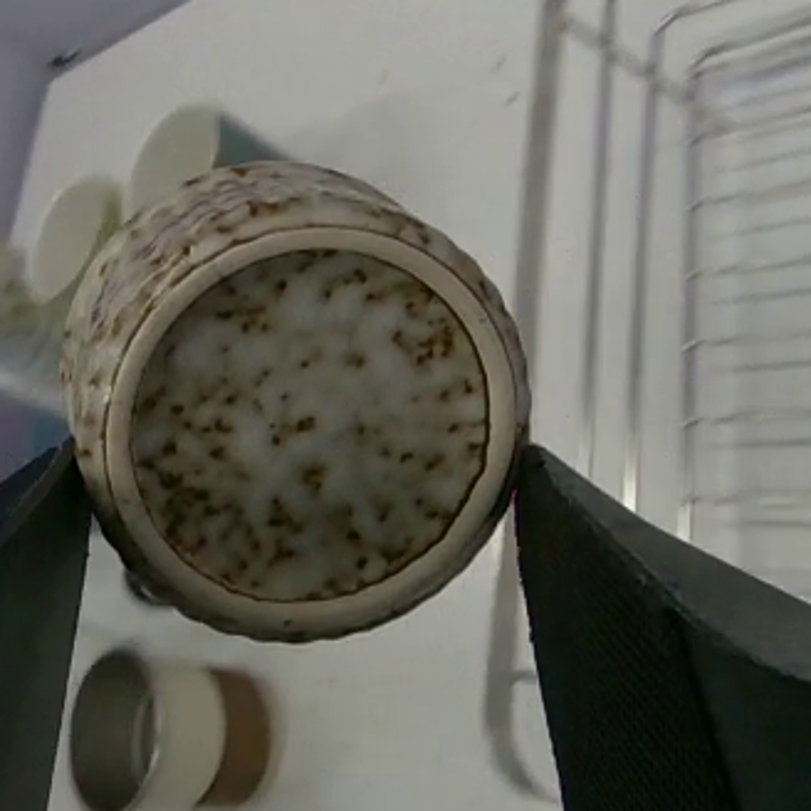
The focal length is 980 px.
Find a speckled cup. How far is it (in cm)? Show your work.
Position in the image: (297, 391)
Endpoints: (188, 184), (401, 611)
Apparent size = sqrt((401 - 188)**2 + (611 - 184)**2) = 477 px
Actual size ~ 6.8 cm
Distance = focal length * actual size / apparent size = 980 * 6.8 / 477 = 14.0 cm
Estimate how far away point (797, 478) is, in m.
0.353
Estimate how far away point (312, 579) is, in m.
0.135
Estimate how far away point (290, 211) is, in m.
0.128
